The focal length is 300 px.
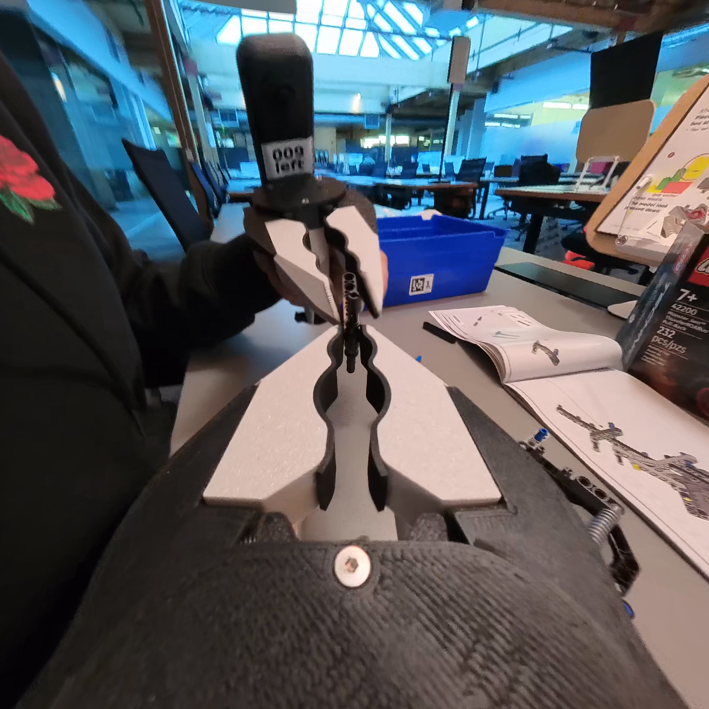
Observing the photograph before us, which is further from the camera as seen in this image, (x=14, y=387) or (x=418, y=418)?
(x=14, y=387)

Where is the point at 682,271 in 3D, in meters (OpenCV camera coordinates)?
(0.280, -0.072, 0.262)

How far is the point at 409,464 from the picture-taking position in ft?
0.232

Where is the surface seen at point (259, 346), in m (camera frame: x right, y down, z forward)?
(-0.117, -0.011, 0.375)

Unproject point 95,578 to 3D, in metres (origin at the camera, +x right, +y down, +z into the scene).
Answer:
(-0.044, 0.038, 0.051)

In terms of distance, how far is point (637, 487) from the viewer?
20.5cm

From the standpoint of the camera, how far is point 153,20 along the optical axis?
342.5cm

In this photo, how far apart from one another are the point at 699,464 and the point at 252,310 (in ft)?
1.351

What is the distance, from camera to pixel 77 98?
4.051m

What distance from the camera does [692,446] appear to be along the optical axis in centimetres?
23.6

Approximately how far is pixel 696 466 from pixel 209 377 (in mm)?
415

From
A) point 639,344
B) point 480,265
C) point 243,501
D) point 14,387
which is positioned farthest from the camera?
point 480,265

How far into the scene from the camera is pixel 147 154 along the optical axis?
42.60 inches

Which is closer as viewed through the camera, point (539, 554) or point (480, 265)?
point (539, 554)

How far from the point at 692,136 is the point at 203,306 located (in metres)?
0.607

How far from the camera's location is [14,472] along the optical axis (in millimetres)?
137

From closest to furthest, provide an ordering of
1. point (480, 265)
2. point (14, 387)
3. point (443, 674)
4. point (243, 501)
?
point (443, 674)
point (243, 501)
point (14, 387)
point (480, 265)

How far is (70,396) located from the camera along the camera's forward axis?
0.168 meters

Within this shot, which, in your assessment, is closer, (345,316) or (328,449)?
(328,449)

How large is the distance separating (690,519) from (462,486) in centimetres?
22.9

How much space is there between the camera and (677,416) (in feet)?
0.859

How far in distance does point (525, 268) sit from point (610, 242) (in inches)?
9.72

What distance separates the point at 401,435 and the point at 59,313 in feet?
0.724
